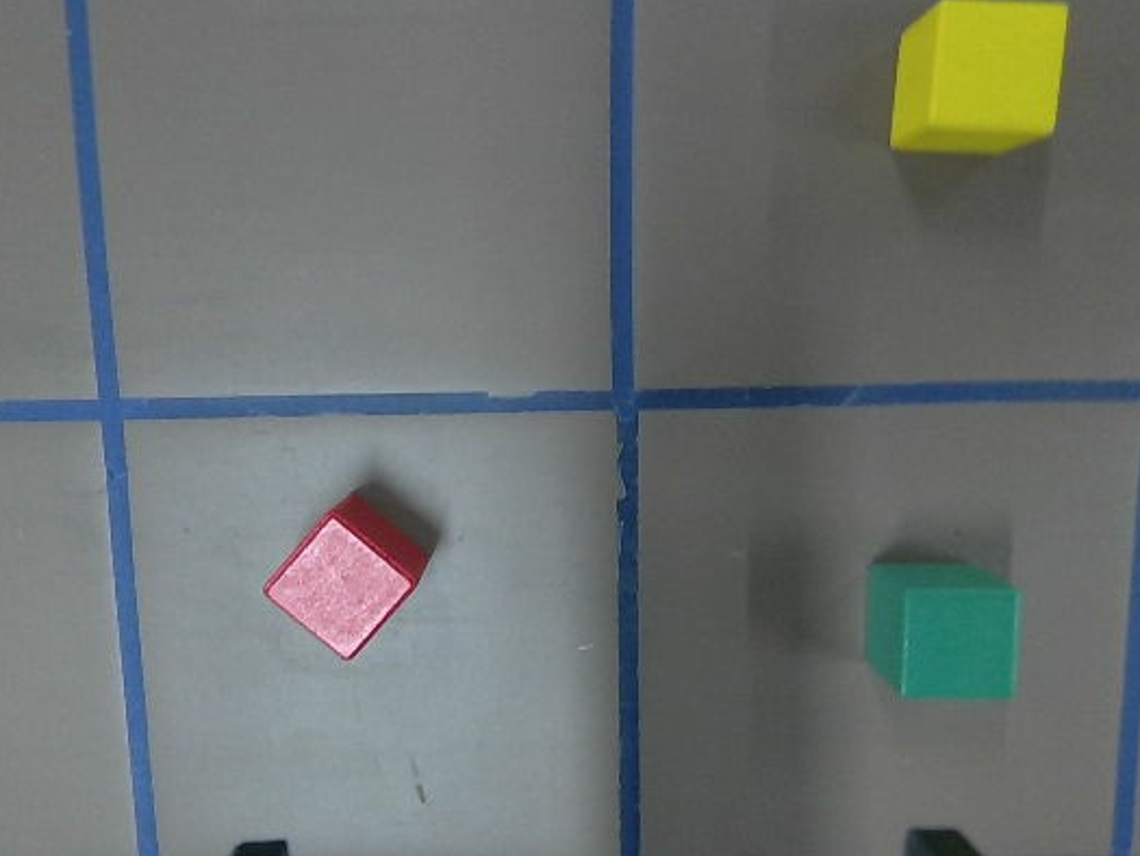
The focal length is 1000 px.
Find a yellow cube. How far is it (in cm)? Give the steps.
Position in the image: (980, 59)
Edges: (898, 72), (1061, 79)
Apparent size = sqrt((1061 - 898)**2 + (79 - 72)**2) = 163 px
Physical size ~ 5.9 cm
Depth = focal length * physical size / apparent size = 1000 * 5.9 / 163 = 36.2 cm
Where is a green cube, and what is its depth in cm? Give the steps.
Position in the image: (943, 622)
Edges: (868, 629), (1018, 634)
Apparent size = sqrt((1018 - 868)**2 + (634 - 629)**2) = 150 px
Physical size ~ 6.0 cm
Depth = focal length * physical size / apparent size = 1000 * 6.0 / 150 = 40.0 cm
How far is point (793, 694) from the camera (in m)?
0.46
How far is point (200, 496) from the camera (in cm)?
44.8
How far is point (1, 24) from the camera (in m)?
0.41
